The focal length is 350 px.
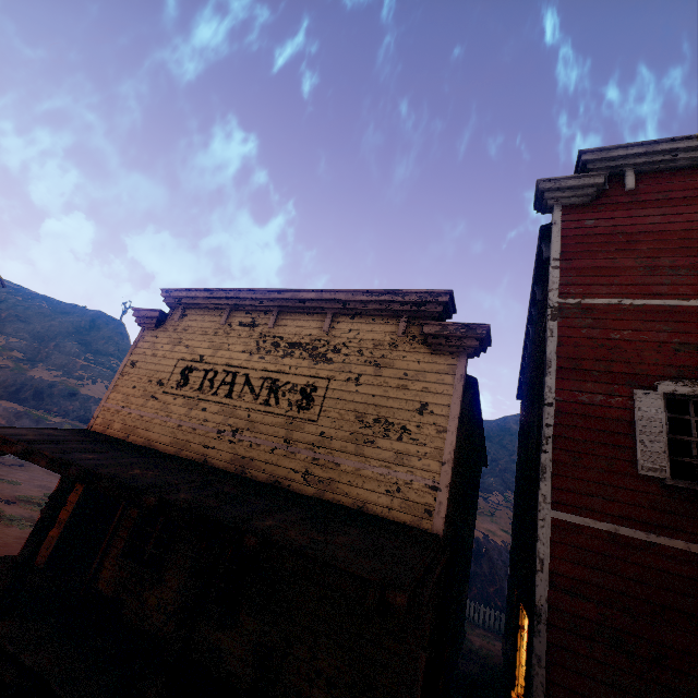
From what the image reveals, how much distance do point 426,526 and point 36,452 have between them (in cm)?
795

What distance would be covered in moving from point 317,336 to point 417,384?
2.83 m

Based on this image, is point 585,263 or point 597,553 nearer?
point 597,553

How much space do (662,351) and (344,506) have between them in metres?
6.21

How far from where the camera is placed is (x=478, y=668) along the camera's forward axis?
1278cm

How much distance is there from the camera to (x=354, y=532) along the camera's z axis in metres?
5.18

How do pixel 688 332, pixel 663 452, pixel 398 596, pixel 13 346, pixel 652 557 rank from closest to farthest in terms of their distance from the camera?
pixel 398 596 < pixel 652 557 < pixel 663 452 < pixel 688 332 < pixel 13 346

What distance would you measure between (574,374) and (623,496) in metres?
2.05

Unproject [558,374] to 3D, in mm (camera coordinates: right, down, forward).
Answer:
(3847, 470, 6395)

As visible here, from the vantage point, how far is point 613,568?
16.4 ft

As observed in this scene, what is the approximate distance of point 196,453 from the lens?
832cm

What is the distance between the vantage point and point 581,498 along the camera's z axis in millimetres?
5477

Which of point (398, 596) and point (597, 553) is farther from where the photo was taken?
point (597, 553)

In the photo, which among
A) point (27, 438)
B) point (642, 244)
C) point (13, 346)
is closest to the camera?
point (642, 244)

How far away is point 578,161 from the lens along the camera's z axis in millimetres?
8234

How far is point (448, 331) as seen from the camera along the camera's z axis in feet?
23.3

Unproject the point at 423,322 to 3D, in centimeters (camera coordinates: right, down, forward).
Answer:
(157, -56, 731)

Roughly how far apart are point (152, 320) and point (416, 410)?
8.83 meters

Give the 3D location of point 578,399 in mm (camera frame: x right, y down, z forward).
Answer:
(4014, 887, 6102)

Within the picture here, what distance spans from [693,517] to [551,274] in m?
4.65

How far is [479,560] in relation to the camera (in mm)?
23562

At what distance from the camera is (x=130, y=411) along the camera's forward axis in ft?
32.0

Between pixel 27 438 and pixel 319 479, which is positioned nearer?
pixel 319 479
